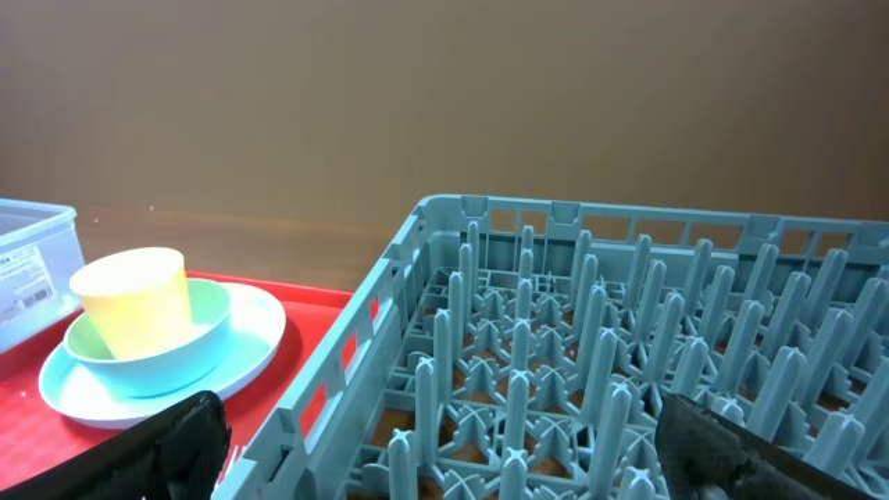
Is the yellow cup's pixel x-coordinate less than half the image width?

yes

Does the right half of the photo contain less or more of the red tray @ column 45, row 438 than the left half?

less

